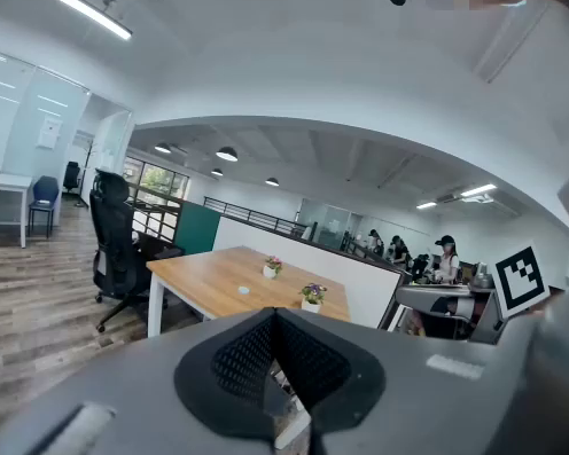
Given pixel (240, 265) and pixel (169, 84), return the one closer to the camera.
Options: pixel (169, 84) | pixel (240, 265)
Answer: pixel (240, 265)
closer one? pixel (299, 261) / pixel (359, 161)
Options: pixel (359, 161) | pixel (299, 261)
Answer: pixel (299, 261)
For this image, is the camera closer to pixel (241, 159) or not, when compared with pixel (320, 124)?
Options: No | Yes
Answer: No
How far does pixel (299, 261) sit from pixel (169, 84)?
Options: 16.68 m | 1.78 m | 3.76 m | 7.92 m
Answer: 3.76 m
Measure how far pixel (320, 124) and pixel (359, 161) are from each other.
Options: 2.94 m | 4.18 m | 5.96 m | 8.49 m
Answer: 4.18 m
what is distance between pixel (241, 159) and pixel (240, 265)
Options: 3.08 m | 6.66 m
Answer: 6.66 m
Depth reading at pixel (313, 177)?
Options: 11.48 m | 6.65 m | 3.85 m
Answer: 6.65 m
